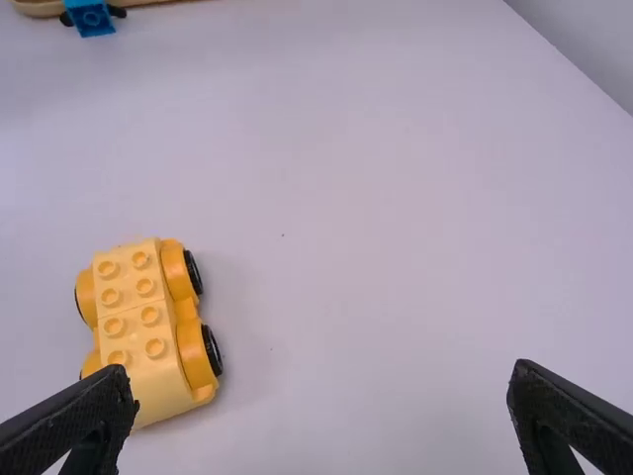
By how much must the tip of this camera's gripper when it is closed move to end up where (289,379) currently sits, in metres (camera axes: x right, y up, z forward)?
(-0.016, -0.038, 0.112)

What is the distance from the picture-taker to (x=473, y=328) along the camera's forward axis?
0.225 metres

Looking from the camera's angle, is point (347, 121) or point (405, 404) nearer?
point (405, 404)

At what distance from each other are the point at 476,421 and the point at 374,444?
0.179 ft

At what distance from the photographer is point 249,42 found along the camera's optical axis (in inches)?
14.65

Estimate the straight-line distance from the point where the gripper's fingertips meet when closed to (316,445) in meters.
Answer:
0.115

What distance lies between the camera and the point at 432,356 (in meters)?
0.215

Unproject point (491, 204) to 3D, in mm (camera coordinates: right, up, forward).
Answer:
(124, 27, 276)

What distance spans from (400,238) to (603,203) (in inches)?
6.23

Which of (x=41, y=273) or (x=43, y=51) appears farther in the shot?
(x=43, y=51)

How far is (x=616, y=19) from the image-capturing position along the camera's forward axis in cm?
35.4

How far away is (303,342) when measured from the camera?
21.8cm

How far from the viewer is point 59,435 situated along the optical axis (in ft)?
0.231

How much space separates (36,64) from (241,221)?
0.260 m

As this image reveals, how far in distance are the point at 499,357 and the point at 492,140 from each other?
0.587 feet

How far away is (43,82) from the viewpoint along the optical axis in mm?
330

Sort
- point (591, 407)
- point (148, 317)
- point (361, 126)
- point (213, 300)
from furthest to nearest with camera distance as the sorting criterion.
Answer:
point (361, 126), point (213, 300), point (148, 317), point (591, 407)

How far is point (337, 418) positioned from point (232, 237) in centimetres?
12.7

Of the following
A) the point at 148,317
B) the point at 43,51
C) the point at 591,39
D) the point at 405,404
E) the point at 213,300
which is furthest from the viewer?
the point at 591,39

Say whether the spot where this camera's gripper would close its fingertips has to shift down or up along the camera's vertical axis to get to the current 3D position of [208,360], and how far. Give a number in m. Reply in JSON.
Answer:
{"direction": "down", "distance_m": 0.022}

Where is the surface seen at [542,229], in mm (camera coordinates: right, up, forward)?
(155, 9, 265)

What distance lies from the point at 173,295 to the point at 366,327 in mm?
108

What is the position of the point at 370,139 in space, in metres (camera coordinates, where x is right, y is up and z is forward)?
(0.042, 0.082, 0.307)

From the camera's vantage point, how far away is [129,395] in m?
0.095

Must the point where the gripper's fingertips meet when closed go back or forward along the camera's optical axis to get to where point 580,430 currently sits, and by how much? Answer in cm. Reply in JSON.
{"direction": "back", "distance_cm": 2.6}

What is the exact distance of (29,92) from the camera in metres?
0.323

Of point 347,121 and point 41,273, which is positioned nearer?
point 41,273
